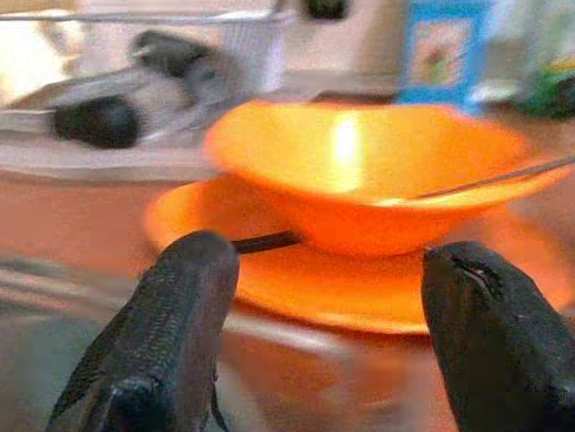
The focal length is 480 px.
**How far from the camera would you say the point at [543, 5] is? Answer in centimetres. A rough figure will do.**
Approximately 59 centimetres.

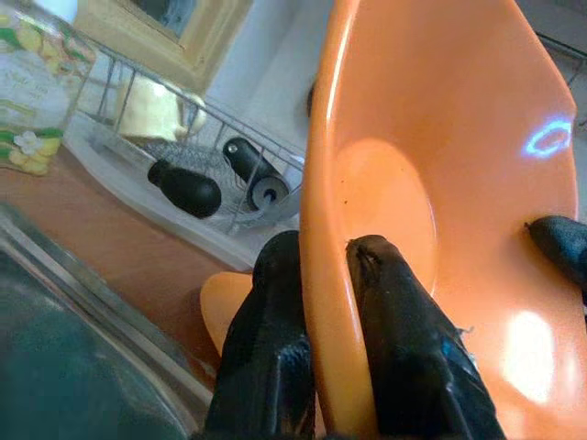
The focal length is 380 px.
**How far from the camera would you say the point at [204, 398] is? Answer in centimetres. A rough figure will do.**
Approximately 20 centimetres.

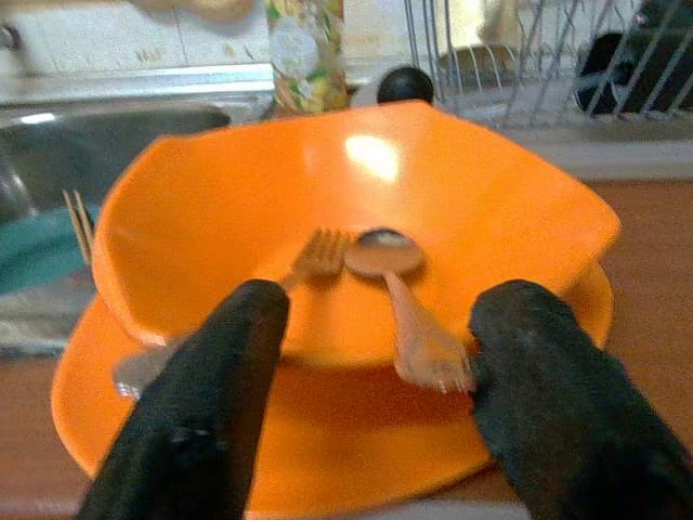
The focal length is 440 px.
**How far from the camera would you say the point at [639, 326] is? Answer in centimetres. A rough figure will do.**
Approximately 19 centimetres.

